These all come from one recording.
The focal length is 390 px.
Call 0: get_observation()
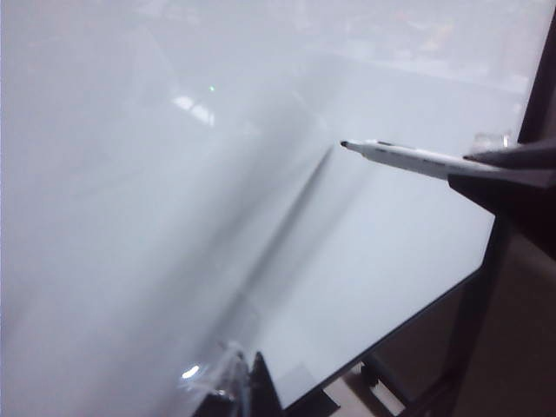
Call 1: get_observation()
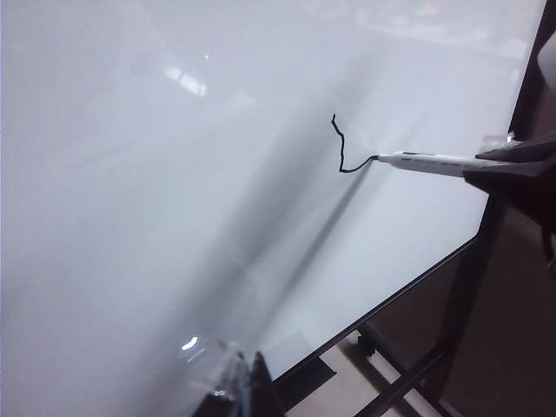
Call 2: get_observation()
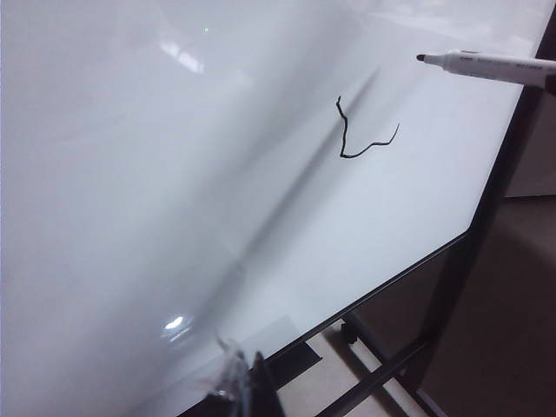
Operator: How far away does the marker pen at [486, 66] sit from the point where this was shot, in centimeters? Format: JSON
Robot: {"result_cm": 24.3}
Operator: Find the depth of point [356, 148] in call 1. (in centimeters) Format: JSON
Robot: {"result_cm": 34.2}
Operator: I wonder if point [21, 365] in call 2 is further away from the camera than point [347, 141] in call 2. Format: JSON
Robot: {"result": false}
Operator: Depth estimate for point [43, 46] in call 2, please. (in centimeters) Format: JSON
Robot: {"result_cm": 17.4}
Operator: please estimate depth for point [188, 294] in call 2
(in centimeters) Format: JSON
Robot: {"result_cm": 32.4}
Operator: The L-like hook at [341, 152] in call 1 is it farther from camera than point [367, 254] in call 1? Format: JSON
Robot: {"result": false}
